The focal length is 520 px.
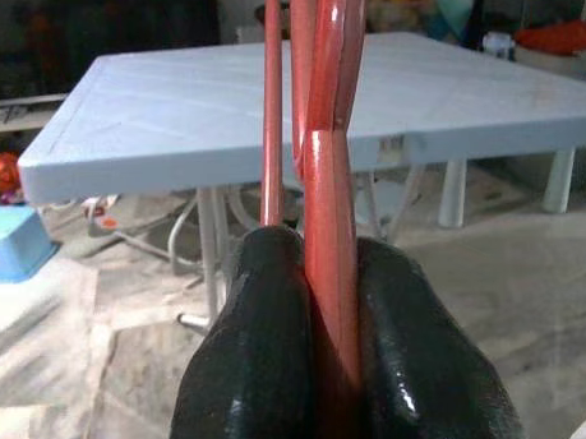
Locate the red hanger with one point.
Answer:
(326, 109)

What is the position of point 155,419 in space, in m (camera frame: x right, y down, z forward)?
(-0.301, 0.438, 1.133)

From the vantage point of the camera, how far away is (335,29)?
0.088m

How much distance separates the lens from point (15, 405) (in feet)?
3.875

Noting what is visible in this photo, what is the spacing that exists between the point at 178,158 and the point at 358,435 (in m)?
0.482

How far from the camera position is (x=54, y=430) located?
111.3 cm

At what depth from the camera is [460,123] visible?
1.913 feet

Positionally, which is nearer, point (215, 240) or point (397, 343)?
point (397, 343)

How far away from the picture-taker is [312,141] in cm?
8.9

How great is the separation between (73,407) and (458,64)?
42.43 inches

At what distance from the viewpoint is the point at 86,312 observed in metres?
1.484

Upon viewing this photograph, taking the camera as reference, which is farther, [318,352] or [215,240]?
[215,240]

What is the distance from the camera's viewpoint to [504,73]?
0.821m

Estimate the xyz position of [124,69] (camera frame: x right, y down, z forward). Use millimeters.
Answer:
(-310, -277, 959)

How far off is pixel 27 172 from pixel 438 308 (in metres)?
0.511

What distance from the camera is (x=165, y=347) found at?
1339 mm

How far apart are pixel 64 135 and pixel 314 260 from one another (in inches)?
22.67

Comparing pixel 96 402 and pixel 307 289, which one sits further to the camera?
pixel 96 402
